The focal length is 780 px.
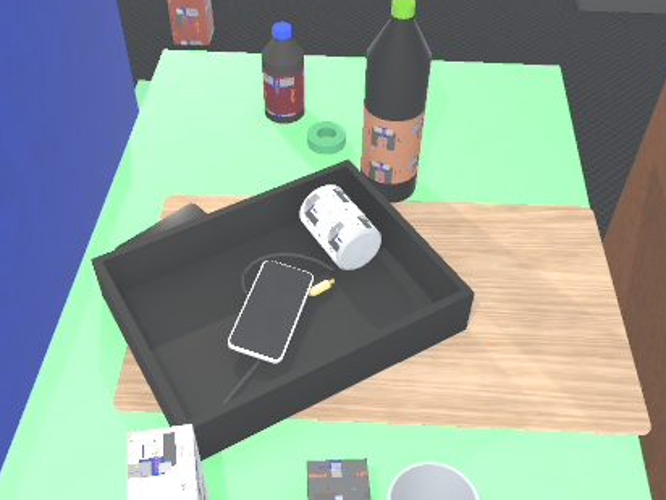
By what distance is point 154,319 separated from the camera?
104.5 centimetres

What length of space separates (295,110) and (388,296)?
41.7 centimetres

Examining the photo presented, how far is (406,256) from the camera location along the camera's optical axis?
1.094m

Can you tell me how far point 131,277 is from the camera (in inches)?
42.02

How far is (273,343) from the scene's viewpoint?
3.285 feet

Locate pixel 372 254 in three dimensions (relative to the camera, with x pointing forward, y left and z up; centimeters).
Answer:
(110.8, -5.5, -0.7)

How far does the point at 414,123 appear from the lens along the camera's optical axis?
1114 mm

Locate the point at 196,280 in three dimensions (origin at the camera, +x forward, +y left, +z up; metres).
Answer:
(1.094, 0.192, -0.043)

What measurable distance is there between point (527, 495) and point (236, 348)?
0.387 metres

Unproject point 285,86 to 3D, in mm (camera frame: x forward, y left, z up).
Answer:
(1291, 79, 268)

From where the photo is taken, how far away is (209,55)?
1.486 meters

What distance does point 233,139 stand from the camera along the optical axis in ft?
4.312

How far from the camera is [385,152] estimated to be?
1.142 m

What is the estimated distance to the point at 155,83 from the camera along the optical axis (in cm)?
142.3
